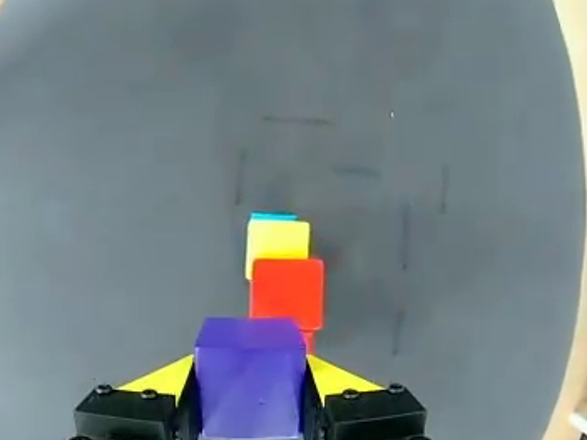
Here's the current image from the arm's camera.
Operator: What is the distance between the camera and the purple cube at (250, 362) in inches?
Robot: Roughly 3.6 inches.
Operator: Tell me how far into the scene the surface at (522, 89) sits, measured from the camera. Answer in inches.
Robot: Approximately 10.6 inches.
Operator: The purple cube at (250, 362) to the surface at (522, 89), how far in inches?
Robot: Around 13.3 inches, point to point.
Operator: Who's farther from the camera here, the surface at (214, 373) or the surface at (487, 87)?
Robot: I'd go with the surface at (487, 87).
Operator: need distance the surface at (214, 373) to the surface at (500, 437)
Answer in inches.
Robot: Estimated: 13.0 inches.
